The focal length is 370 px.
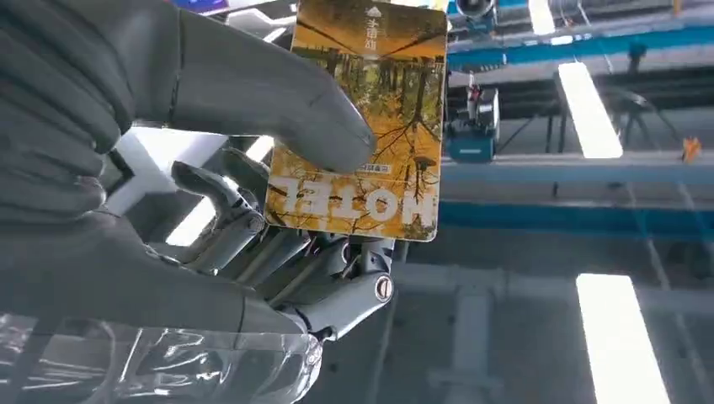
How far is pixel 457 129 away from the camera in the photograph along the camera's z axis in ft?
6.255

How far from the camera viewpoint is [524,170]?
74.56 inches

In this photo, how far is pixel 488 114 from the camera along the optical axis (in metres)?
1.785

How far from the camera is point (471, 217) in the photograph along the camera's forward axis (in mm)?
1988

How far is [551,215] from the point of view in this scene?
1817mm

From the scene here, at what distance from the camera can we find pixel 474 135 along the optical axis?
183.7 centimetres
